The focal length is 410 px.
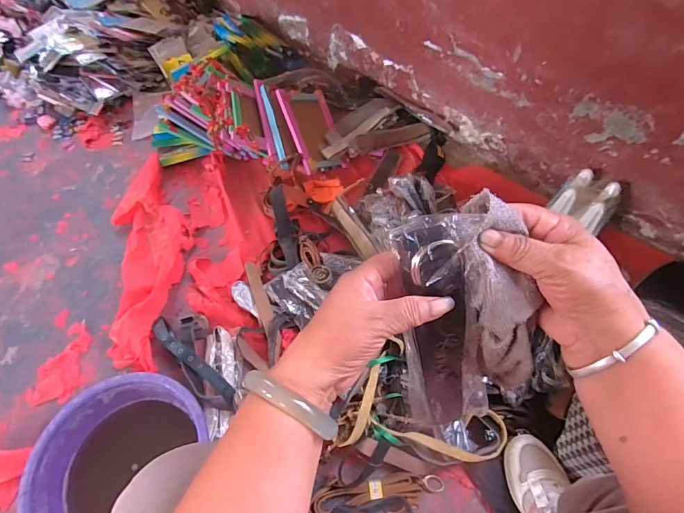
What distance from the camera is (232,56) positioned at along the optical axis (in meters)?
1.275

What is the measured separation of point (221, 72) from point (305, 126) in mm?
289

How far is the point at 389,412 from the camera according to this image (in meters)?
0.729

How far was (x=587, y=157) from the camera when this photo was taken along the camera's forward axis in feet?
3.094

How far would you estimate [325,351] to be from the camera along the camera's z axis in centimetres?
27.6

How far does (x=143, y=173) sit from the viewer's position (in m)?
1.106

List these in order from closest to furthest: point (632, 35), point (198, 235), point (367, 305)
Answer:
point (367, 305), point (632, 35), point (198, 235)

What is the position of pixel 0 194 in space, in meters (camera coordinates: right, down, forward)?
(-0.947, -0.171, 1.135)

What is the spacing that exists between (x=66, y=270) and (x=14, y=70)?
943 mm

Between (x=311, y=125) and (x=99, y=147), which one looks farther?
(x=99, y=147)

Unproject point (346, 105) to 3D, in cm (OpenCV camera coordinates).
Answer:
(1.2, -44.8, 121.6)

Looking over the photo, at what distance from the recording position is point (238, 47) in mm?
1288

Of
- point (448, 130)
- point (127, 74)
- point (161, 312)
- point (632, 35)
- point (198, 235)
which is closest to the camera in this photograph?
point (632, 35)

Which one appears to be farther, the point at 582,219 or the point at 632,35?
the point at 582,219

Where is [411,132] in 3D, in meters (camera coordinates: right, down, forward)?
(0.204, -0.368, 1.211)

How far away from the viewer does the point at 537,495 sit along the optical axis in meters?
0.648

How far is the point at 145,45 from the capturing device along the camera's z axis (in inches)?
51.76

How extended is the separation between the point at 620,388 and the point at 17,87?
5.862 feet

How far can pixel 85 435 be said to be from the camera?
0.739 meters

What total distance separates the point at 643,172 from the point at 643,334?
2.588 ft

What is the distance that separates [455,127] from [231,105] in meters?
0.607

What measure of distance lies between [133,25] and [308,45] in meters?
0.555

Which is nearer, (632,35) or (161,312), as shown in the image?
(632,35)
